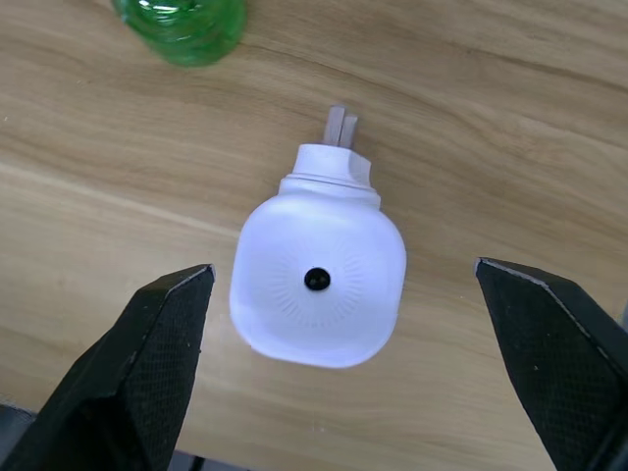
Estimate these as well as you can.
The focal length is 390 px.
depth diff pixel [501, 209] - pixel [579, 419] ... 4.4 inches
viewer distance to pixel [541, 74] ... 6.6 inches
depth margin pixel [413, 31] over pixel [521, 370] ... 3.3 inches
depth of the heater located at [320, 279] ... 4.5 inches
